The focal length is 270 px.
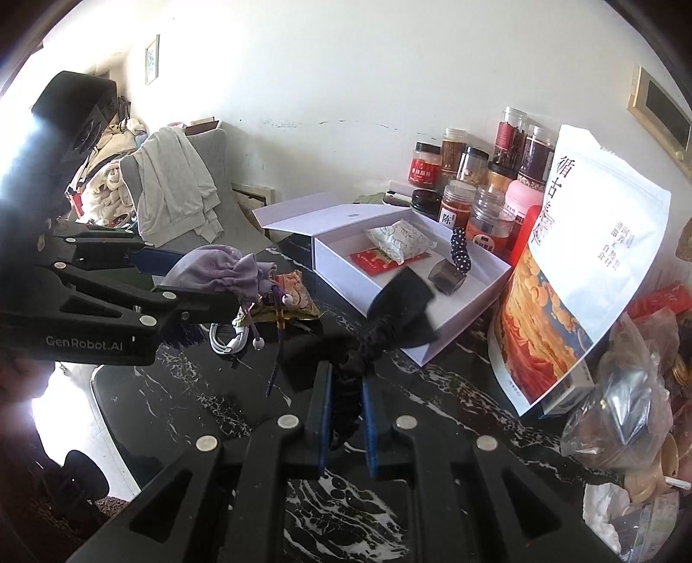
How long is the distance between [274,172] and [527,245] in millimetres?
910

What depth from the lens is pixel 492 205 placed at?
0.422m

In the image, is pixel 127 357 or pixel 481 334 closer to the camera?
pixel 127 357

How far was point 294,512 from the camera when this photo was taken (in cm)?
16.9

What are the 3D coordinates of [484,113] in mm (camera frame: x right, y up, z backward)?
(322, 425, -433)

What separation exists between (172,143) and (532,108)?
1.096 m

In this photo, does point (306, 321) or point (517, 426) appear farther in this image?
point (306, 321)

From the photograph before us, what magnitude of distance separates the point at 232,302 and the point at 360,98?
28.32 inches

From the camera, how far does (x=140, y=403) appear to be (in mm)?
222

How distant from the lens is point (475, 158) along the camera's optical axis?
45.8 cm

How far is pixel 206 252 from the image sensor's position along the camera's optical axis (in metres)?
0.138

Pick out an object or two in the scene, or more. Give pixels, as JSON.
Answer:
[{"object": "black bow hair tie", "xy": [388, 321]}]

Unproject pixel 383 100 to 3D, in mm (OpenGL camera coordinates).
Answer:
(104, 523, -553)

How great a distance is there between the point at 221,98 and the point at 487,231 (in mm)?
1195

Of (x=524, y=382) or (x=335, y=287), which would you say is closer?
(x=524, y=382)

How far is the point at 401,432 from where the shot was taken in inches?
2.86

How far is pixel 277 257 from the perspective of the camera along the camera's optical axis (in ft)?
1.450

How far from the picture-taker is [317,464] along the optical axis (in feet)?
0.213
